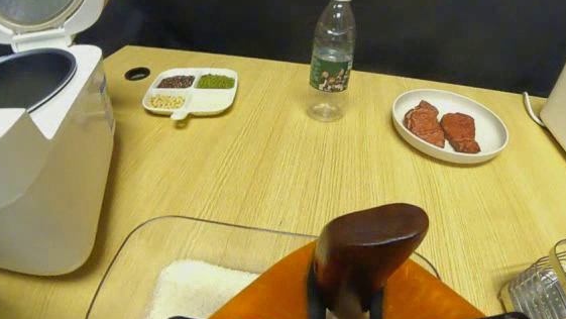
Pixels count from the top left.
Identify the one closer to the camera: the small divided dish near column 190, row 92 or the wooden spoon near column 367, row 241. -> wooden spoon
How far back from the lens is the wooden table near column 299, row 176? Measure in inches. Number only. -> 16.5
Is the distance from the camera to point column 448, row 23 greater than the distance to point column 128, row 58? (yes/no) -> no
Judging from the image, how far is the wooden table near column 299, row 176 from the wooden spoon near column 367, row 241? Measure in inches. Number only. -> 13.1
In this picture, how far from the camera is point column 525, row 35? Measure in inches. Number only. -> 22.0
